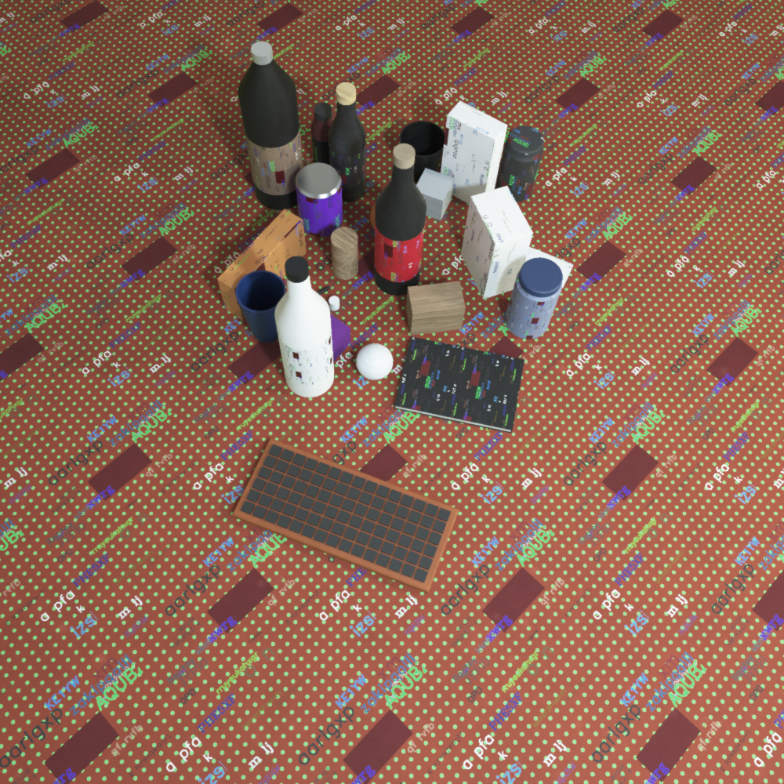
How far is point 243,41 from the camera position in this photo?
1685 millimetres

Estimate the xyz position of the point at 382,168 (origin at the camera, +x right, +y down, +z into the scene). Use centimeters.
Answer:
(-1.6, -39.8, 155.5)

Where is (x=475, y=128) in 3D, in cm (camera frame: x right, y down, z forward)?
(13.1, -41.5, 137.0)

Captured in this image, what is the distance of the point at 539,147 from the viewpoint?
1420 millimetres

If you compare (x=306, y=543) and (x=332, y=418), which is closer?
(x=306, y=543)

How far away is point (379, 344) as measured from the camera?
1.34 metres

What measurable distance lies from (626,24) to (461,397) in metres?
0.91

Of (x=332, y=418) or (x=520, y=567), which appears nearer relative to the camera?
(x=520, y=567)

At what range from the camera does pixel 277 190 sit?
1.46 m

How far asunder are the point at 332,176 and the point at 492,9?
61.5 centimetres

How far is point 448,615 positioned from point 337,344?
440mm

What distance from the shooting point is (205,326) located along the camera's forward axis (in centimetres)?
140.2

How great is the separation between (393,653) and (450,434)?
336 mm

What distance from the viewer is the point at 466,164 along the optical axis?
1.45 m

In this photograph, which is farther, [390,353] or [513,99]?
[513,99]

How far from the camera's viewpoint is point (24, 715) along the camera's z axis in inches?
44.71

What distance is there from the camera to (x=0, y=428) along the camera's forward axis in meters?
1.31
